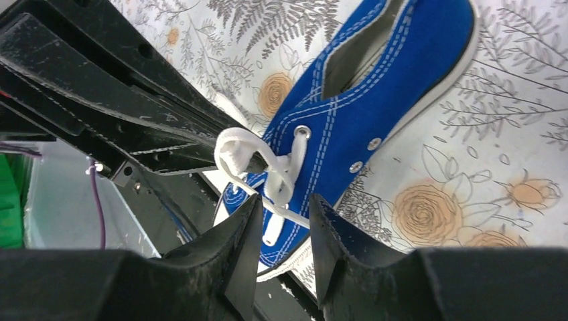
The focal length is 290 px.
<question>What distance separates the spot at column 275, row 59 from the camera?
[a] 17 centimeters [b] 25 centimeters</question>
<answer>b</answer>
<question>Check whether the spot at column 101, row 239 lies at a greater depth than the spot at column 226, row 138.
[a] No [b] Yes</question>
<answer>b</answer>
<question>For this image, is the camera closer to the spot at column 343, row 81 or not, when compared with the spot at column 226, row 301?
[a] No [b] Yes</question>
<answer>a</answer>
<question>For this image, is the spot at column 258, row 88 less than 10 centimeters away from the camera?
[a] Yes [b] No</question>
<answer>b</answer>
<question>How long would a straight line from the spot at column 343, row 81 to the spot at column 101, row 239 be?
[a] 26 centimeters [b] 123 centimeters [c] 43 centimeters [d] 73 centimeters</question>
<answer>c</answer>
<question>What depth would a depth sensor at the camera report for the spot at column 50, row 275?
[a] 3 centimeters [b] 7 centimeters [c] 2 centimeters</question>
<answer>a</answer>
